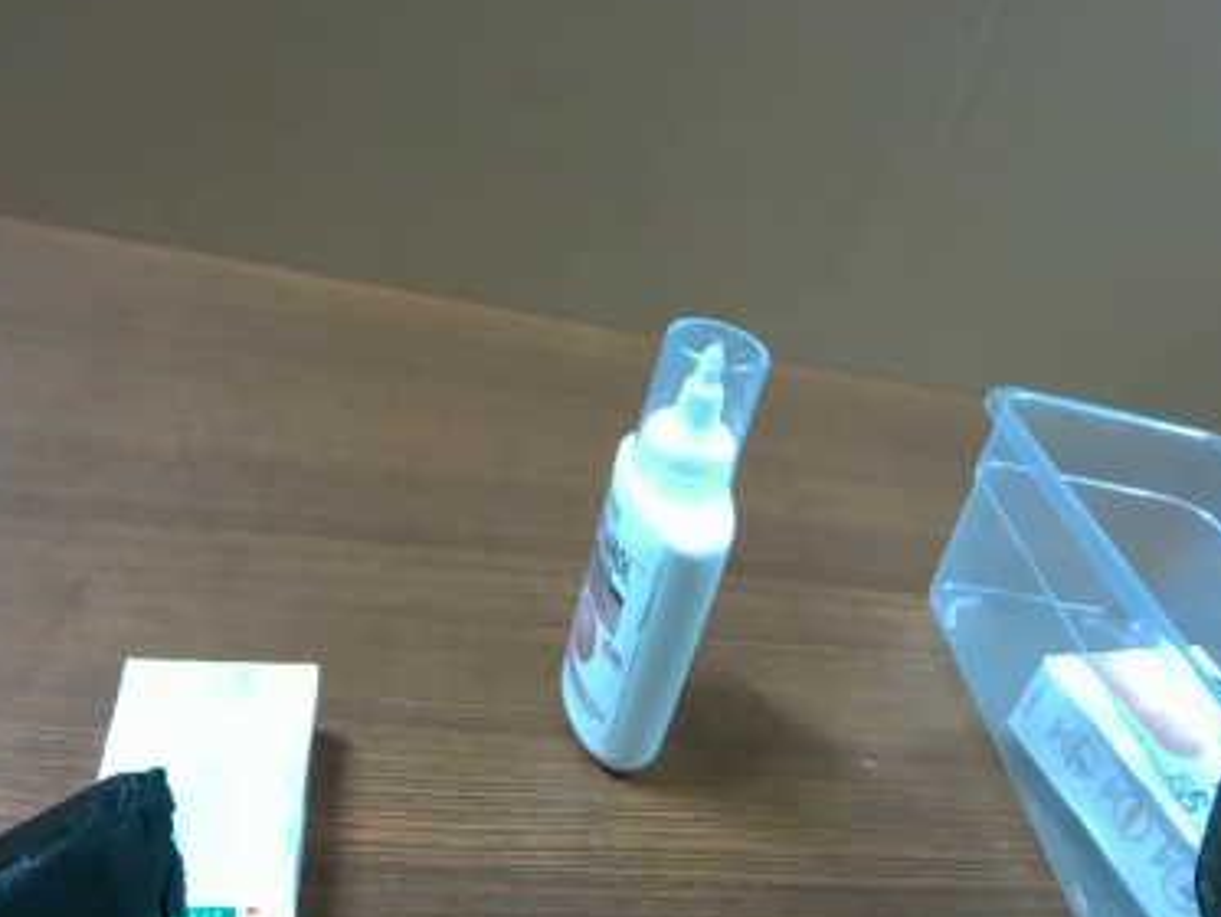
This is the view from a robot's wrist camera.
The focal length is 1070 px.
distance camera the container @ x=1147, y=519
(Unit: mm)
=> about 471mm
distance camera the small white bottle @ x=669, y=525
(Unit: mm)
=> about 288mm
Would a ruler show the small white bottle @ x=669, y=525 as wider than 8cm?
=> no
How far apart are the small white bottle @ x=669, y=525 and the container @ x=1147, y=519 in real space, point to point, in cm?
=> about 27.7cm
